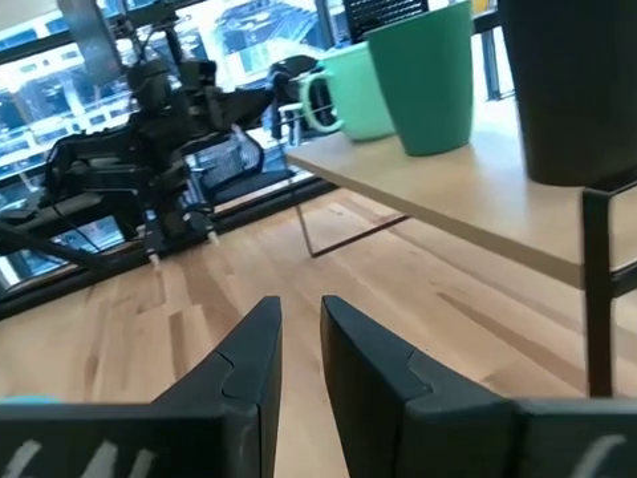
- Does the ray from the fingers go within 4 cm of the light turquoise mug at <349, 73>? (Y/N)
- N
- Would the hand remain short of the light turquoise mug at <349, 73> following a 20 cm forward move along its axis? (Y/N)
- Y
